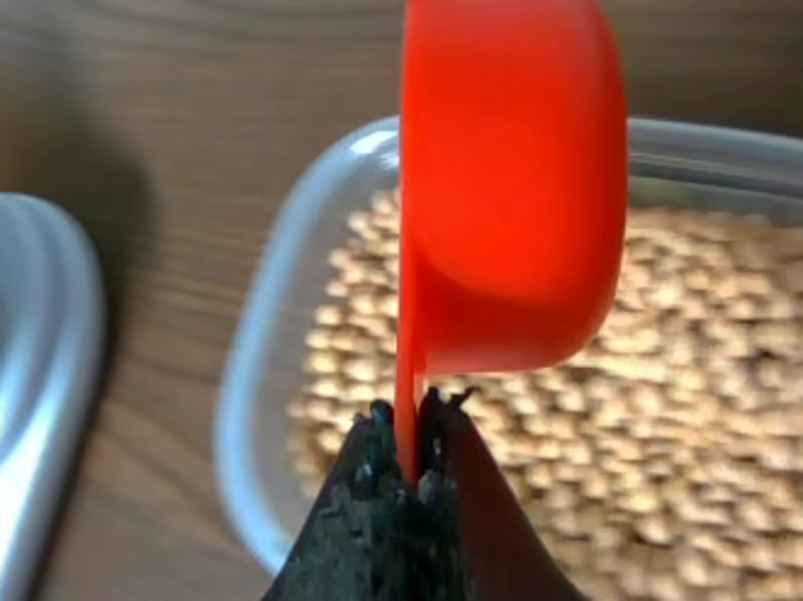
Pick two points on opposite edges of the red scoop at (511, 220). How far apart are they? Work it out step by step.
Physical span ≈ 2.6 cm
Edge pixels: (403, 219), (622, 223)
Span in the image = sqrt((622 - 403)^2 + (223 - 219)^2) = 219 px
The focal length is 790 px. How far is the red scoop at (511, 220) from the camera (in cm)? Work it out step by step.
Depth = focal length * physical span / span in the image = 790 * 2.6 / 219 = 9.4 cm
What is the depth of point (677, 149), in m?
0.16
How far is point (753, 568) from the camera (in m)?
0.15
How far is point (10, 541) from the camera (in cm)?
30.3
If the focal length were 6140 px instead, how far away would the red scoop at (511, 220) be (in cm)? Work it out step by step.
Depth = focal length * physical span / span in the image = 6140 * 2.6 / 219 = 72.9 cm
